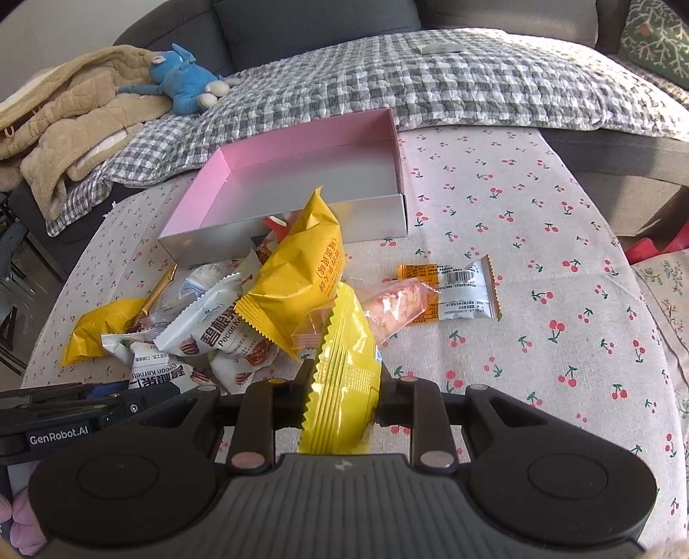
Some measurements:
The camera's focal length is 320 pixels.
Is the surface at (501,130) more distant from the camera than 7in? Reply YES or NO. YES.
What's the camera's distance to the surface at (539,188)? 271mm.
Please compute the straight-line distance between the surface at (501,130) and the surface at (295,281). 358mm.
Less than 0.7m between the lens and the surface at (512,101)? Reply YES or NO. YES.
